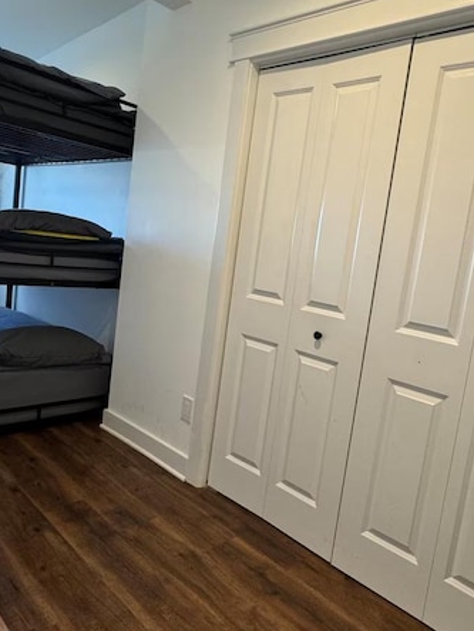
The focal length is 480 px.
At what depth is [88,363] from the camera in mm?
2924

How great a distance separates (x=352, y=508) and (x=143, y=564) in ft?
2.61

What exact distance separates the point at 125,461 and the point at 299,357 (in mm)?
1161

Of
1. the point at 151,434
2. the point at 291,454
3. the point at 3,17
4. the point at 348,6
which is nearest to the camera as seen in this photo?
the point at 348,6

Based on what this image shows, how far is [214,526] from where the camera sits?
2.04 meters

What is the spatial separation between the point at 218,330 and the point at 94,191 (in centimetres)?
182

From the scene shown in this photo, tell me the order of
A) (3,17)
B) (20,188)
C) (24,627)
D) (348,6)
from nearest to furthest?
(24,627) < (348,6) < (3,17) < (20,188)

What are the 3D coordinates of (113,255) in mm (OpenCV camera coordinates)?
(-742, -370, 2860)

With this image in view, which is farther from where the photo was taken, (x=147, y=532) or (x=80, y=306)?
(x=80, y=306)

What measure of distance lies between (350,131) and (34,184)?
130 inches

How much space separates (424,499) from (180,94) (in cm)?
214

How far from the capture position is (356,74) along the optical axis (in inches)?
69.4

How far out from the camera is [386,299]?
5.55ft

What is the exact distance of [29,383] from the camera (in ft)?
8.83

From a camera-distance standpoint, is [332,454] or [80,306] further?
[80,306]

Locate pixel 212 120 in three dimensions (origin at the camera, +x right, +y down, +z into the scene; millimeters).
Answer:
(-114, -937, 2236)

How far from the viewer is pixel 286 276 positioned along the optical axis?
201cm

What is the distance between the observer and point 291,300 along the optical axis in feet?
6.53

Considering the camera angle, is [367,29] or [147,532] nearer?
[367,29]

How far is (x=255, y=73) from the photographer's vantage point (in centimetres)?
209

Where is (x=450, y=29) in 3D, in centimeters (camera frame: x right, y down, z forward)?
(71, -95, 153)

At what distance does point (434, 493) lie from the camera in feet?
5.20

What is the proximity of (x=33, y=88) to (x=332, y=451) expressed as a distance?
7.27 feet
